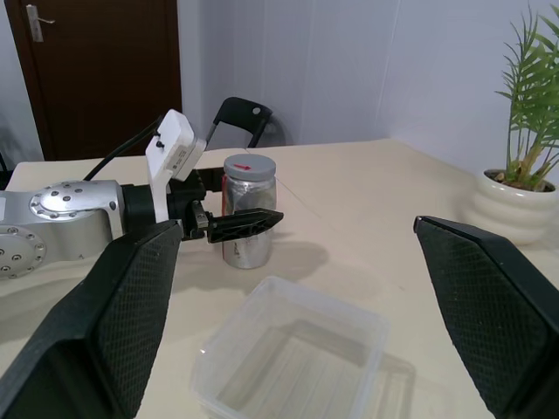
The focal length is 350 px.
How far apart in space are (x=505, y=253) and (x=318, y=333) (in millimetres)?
259

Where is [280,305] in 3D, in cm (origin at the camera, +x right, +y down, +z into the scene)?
(0.7, 9.4, 33.7)

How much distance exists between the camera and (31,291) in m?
0.32

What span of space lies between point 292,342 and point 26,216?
229 mm

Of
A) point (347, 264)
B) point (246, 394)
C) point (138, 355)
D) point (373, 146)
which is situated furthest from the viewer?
point (373, 146)

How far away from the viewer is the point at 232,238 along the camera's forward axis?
12.91 inches

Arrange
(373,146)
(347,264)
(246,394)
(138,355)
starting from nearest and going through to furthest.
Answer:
(138,355), (246,394), (347,264), (373,146)

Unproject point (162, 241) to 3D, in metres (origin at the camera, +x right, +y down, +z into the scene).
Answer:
(-0.028, 0.008, 0.086)

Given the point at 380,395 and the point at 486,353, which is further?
the point at 380,395

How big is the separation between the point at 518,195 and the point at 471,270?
467 mm

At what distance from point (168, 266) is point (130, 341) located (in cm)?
2.6

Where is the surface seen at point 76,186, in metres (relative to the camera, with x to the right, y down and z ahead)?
(-0.155, -0.018, 0.270)

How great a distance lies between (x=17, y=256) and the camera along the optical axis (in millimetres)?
249

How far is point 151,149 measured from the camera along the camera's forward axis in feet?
0.95

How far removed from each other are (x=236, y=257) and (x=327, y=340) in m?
0.13

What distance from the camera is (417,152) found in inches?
33.02

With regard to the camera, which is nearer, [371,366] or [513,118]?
[371,366]

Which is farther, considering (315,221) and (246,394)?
(315,221)

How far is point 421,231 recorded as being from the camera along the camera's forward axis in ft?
0.33

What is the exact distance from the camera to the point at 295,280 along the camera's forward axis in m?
0.37

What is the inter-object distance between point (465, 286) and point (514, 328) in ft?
0.05

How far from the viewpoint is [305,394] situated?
0.840 ft

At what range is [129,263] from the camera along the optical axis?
0.225ft
